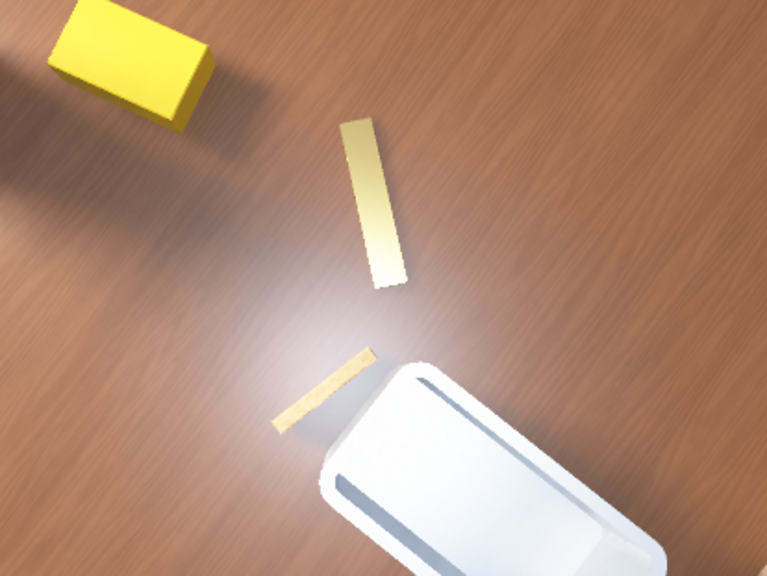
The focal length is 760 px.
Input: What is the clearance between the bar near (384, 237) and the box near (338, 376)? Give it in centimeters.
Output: 2.9
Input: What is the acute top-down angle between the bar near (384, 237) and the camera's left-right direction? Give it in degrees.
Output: 78
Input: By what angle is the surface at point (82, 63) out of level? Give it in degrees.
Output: 1
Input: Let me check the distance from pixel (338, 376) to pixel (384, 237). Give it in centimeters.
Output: 7.8
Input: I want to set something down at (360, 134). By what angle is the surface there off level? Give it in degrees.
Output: 0
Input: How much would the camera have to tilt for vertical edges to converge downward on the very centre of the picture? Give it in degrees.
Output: 7
